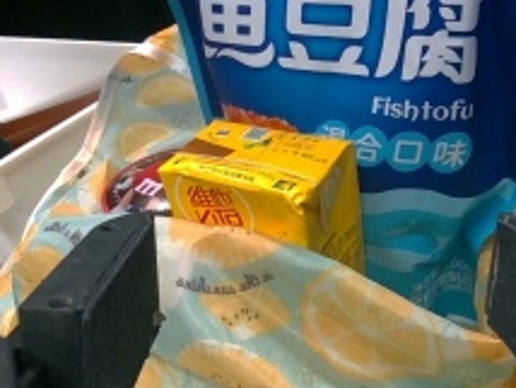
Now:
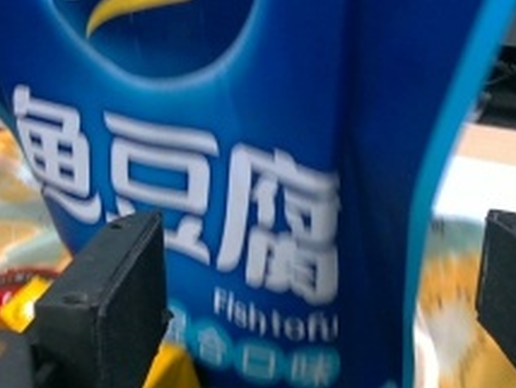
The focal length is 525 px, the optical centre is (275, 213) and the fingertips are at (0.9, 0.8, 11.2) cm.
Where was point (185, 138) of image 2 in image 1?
out of view
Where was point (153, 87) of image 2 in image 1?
out of view
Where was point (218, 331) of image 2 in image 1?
[374, 134]
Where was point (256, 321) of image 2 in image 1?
[410, 112]
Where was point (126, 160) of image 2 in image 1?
[300, 7]
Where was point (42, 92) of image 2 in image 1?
out of view
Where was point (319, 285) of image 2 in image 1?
[464, 65]
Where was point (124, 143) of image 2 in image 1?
out of view
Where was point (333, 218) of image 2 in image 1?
[477, 7]
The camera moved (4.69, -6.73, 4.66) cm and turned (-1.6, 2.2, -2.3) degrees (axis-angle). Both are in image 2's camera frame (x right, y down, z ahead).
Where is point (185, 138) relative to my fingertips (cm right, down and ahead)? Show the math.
Same point in image 1: out of view, so can't triangulate
Estimated depth ≈ 13.6 cm
Right of the camera = (x - centre x) × depth / focal length = (185 - 275) × 13.6 / 525 = -2.3 cm
Down from the camera = (y - centre y) × depth / focal length = (138 - 213) × 13.6 / 525 = -1.9 cm
Offset = (right, down, depth) - fingertips = (-2.3, -1.9, 13.6) - (0.9, 0.8, 11.2) = (-3.2, -2.7, 2.4) cm
Between the fingers? no
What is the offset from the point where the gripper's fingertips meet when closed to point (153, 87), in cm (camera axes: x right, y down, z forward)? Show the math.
Same point in image 1: out of view, so can't triangulate
Estimated depth ≈ 13.6 cm
Right of the camera = (x - centre x) × depth / focal length = (153 - 275) × 13.6 / 525 = -3.2 cm
Down from the camera = (y - centre y) × depth / focal length = (87 - 213) × 13.6 / 525 = -3.3 cm
Offset = (right, down, depth) - fingertips = (-3.2, -3.3, 13.6) - (0.9, 0.8, 11.2) = (-4.1, -4.1, 2.4) cm
Between the fingers? no
